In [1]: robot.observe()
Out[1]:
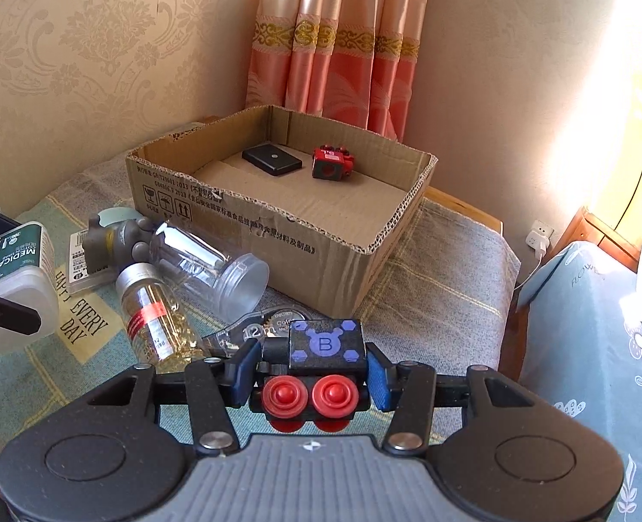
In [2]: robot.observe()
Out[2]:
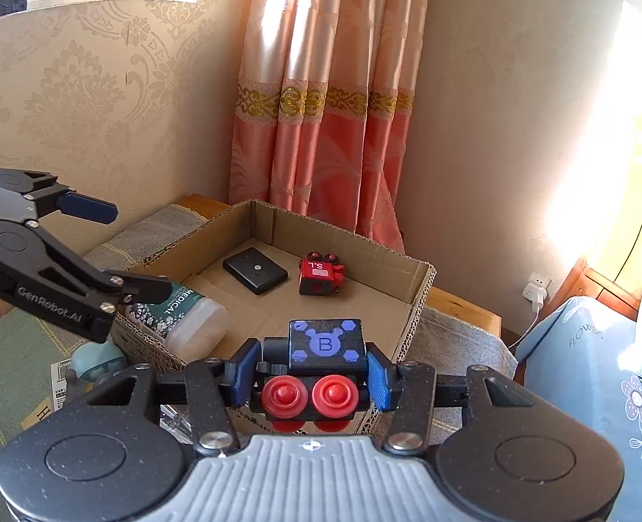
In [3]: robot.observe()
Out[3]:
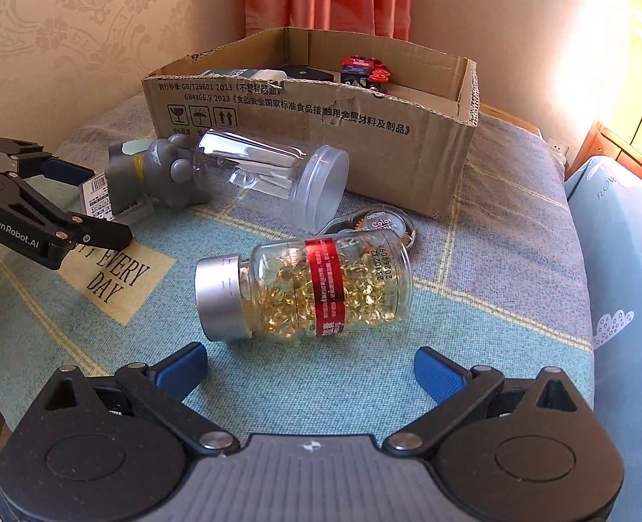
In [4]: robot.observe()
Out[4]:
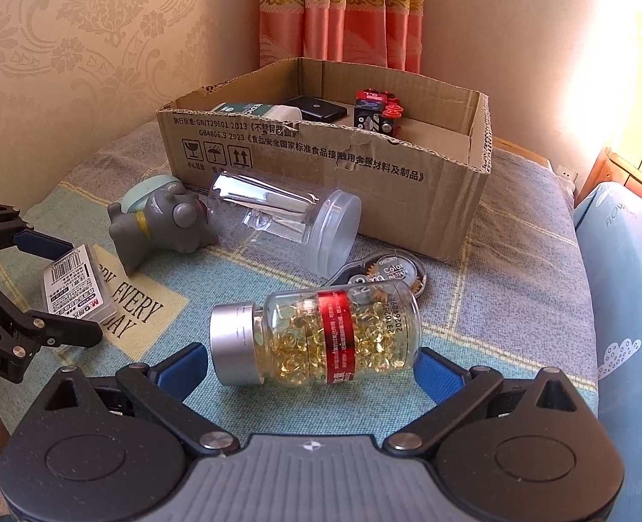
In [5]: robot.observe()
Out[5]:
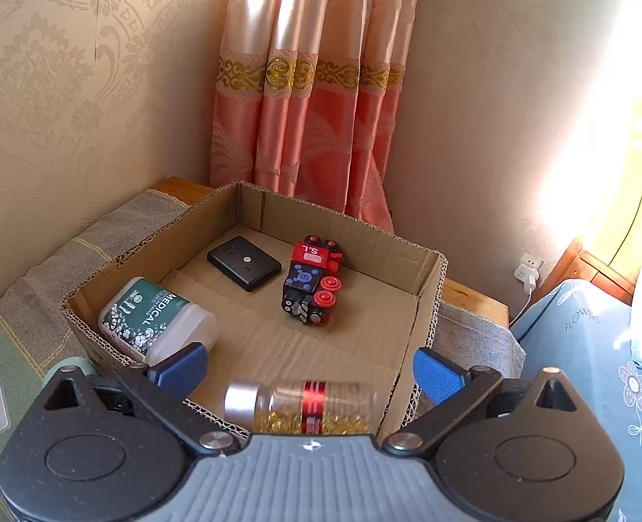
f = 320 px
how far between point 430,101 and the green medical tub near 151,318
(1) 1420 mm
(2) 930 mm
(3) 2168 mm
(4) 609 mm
2
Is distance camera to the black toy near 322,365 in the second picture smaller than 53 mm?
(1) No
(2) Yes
1
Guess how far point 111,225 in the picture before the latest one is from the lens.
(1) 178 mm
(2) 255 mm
1
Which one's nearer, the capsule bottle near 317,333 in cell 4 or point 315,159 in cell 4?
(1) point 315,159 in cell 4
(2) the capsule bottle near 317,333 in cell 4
2
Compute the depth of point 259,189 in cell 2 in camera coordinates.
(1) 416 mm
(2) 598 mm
2
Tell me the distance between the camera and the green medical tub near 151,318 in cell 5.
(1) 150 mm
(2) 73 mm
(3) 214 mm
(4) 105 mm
3
